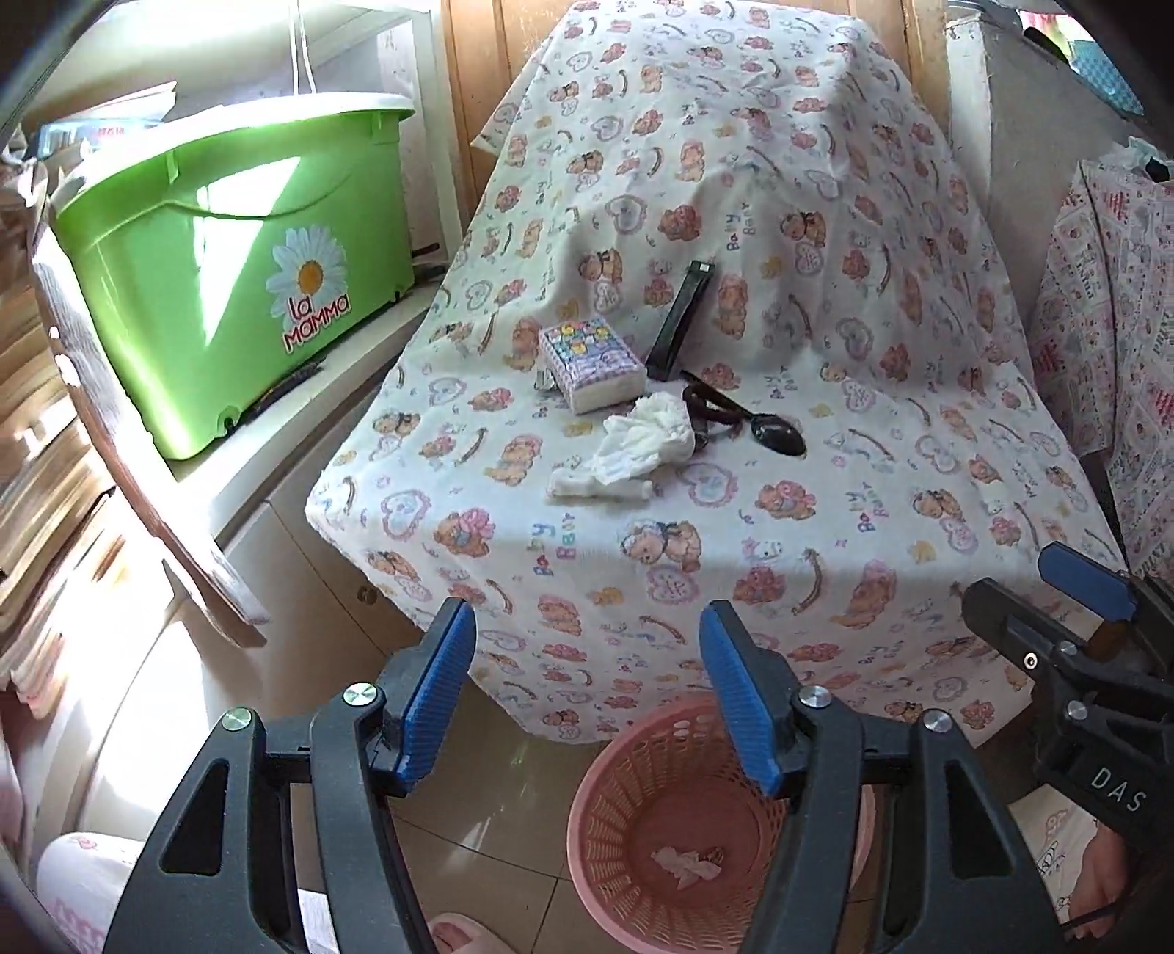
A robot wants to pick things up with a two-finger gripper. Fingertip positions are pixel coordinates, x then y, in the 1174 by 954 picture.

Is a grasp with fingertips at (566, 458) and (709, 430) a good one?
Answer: Yes

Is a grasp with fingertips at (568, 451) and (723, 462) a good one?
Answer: Yes

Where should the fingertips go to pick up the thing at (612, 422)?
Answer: [[590, 443], [699, 470]]

